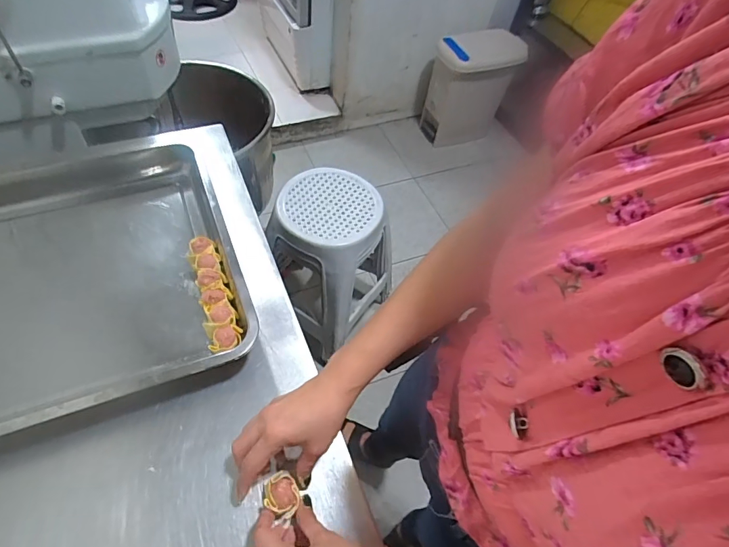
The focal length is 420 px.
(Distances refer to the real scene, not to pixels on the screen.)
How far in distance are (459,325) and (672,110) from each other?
267 millimetres

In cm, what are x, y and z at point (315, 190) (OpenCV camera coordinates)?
(-13.4, -21.8, 109.6)

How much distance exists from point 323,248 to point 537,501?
2.679ft

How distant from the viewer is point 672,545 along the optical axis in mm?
162

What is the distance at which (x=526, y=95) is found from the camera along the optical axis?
1.88m

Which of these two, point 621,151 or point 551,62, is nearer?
point 621,151

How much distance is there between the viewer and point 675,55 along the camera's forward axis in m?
0.20

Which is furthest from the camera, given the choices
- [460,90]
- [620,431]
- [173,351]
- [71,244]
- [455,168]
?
[455,168]

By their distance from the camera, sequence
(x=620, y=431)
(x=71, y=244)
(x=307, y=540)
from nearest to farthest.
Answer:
1. (x=620, y=431)
2. (x=307, y=540)
3. (x=71, y=244)

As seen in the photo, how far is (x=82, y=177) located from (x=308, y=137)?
1.44m

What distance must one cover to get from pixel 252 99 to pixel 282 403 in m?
1.08

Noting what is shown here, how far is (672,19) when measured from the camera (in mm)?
208

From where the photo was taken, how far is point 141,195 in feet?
2.06

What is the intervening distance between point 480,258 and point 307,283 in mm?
1201

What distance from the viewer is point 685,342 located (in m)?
0.17

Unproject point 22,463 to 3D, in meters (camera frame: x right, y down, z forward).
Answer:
(-0.343, 0.190, 0.391)

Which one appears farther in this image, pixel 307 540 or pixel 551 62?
pixel 551 62

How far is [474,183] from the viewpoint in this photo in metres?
1.85

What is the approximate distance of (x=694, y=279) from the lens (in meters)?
0.17

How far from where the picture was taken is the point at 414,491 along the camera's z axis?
1.15m

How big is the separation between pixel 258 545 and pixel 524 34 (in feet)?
6.81

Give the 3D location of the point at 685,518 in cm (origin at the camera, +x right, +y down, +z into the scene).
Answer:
(11.0, 8.5, 15.8)

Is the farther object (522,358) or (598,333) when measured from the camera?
(522,358)
